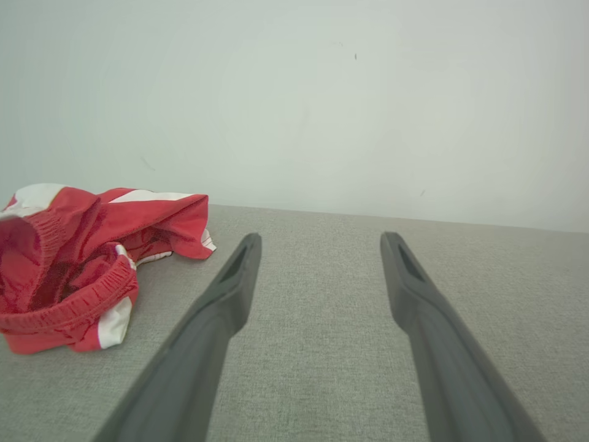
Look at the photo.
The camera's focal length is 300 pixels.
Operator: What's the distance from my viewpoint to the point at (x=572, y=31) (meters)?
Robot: 0.489 meters.
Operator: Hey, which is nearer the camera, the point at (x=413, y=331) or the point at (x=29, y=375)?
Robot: The point at (x=413, y=331).
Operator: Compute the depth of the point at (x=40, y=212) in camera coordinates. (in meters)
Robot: 0.217 meters.
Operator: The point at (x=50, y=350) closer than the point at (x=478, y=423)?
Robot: No.
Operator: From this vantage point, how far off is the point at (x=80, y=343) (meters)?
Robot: 0.218 meters.
